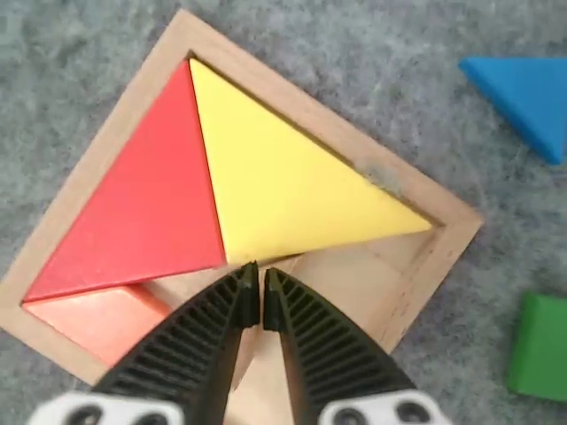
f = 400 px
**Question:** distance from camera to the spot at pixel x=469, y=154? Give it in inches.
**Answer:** 5.5 in

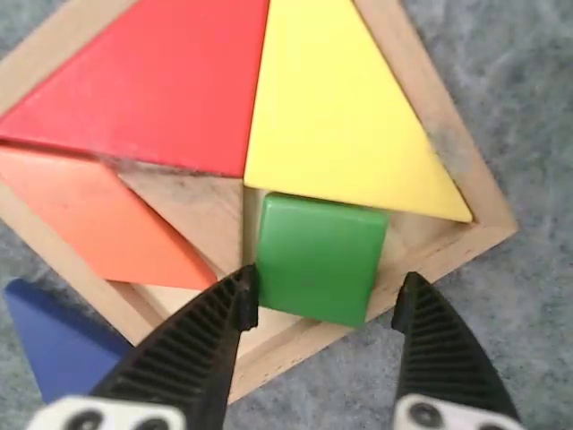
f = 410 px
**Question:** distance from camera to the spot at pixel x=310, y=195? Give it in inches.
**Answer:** 4.7 in

